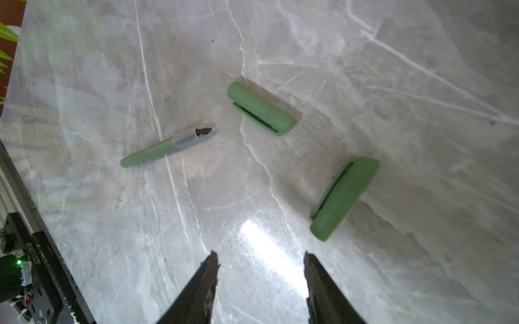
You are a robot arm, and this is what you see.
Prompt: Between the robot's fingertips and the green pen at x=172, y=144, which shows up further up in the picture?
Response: the green pen at x=172, y=144

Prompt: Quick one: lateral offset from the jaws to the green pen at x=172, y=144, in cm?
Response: left 8 cm

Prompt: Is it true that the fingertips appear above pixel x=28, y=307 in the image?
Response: yes

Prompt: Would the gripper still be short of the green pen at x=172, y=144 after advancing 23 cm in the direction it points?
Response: no

